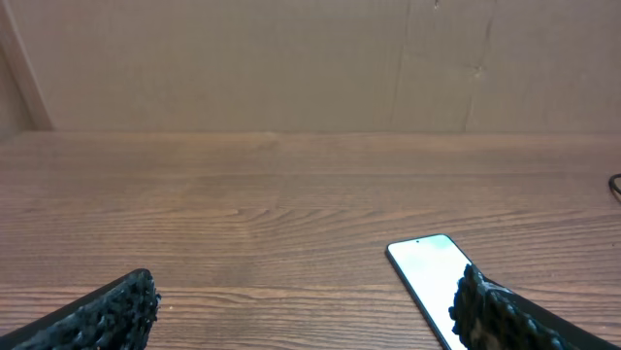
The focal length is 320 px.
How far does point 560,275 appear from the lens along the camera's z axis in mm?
312

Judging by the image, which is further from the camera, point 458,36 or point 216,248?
point 458,36

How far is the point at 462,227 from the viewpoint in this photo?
375mm

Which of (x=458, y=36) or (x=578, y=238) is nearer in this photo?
(x=578, y=238)

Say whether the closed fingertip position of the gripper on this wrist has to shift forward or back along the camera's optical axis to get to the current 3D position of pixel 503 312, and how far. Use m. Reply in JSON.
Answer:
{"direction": "back", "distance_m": 0.018}

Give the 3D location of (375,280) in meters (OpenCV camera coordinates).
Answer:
(0.062, 0.102, 0.308)

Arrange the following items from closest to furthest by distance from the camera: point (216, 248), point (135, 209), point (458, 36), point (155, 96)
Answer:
point (216, 248)
point (135, 209)
point (458, 36)
point (155, 96)

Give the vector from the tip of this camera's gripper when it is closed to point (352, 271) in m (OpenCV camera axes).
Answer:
(0.043, 0.063, 0.223)

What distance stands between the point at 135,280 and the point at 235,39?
515 millimetres

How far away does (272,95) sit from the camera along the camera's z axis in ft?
1.887

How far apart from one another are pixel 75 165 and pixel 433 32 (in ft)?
2.063

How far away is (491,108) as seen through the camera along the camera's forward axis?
597mm

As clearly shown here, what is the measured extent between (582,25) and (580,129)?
20.5cm

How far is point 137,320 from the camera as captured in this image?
86mm

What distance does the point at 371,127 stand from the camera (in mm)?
612

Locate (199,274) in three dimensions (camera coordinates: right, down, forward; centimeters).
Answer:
(-11.2, 9.8, 31.4)

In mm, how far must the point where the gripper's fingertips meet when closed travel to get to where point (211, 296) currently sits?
231

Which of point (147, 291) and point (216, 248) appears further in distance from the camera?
point (216, 248)

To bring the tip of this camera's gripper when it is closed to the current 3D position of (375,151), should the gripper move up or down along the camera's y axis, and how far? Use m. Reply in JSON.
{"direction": "up", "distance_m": 0.076}

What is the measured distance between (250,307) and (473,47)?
54.1cm

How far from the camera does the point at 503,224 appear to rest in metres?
0.379

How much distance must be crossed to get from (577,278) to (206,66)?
1.917ft

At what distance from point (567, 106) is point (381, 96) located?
362 mm

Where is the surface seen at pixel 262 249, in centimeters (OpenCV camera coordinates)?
(-5.3, 8.0, 34.4)

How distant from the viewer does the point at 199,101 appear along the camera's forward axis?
57.9 cm

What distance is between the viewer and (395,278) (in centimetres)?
30.9

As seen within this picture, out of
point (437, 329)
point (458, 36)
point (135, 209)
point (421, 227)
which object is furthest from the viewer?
point (458, 36)
